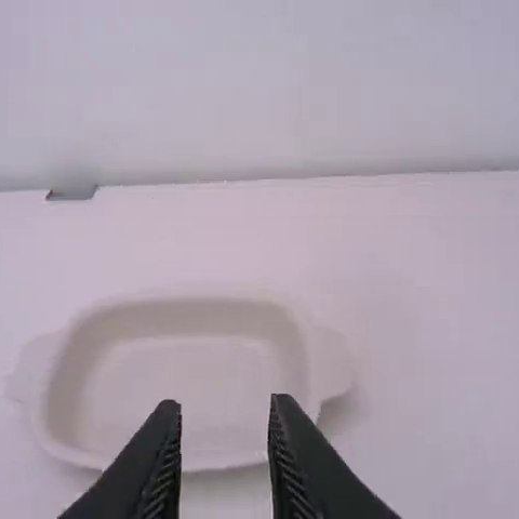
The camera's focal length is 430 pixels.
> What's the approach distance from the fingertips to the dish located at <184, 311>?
The axial distance from the jaws to the dish located at <184, 311> is 23.6 centimeters.
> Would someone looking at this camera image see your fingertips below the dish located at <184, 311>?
Yes.
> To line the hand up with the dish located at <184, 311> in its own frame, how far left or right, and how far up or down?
To line the gripper up with the dish located at <184, 311> in its own frame, it should move 3.5 centimeters left and 12.1 centimeters down.
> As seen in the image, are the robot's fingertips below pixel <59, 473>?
No.
